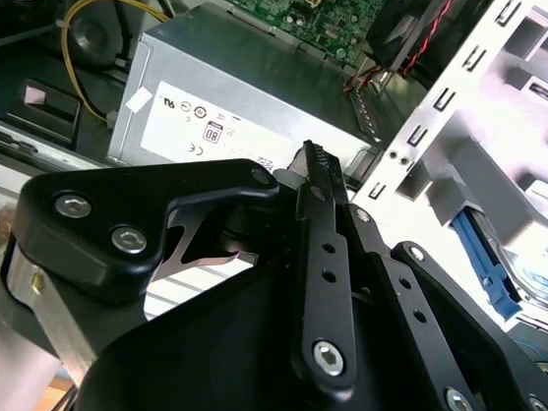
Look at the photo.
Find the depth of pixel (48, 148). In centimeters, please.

22.0 cm

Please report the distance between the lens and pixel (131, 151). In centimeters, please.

22.7 cm

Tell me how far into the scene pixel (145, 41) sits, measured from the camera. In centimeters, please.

19.3 cm

